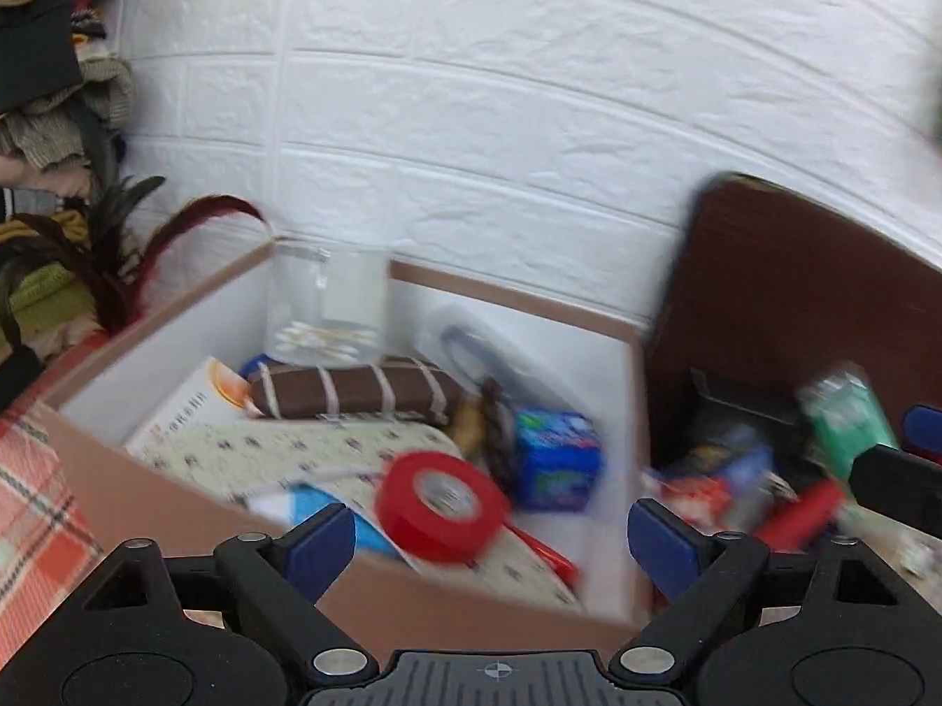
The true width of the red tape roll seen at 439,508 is 6.6 cm.
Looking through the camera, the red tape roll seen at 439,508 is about 27.6 cm away.
